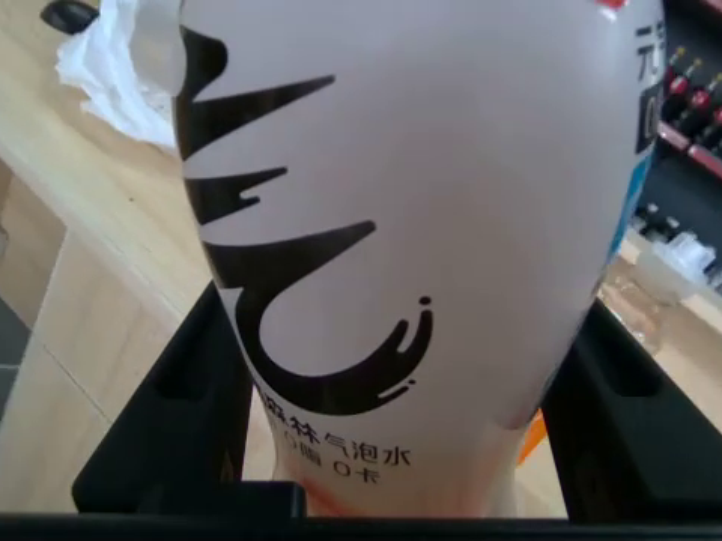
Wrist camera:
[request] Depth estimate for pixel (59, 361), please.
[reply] 446 millimetres
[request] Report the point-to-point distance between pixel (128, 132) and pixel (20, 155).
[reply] 95 millimetres
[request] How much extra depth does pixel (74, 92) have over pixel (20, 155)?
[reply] 112 millimetres
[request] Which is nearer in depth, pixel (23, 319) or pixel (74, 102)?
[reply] pixel (74, 102)
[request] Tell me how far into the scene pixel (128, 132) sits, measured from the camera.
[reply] 465 millimetres
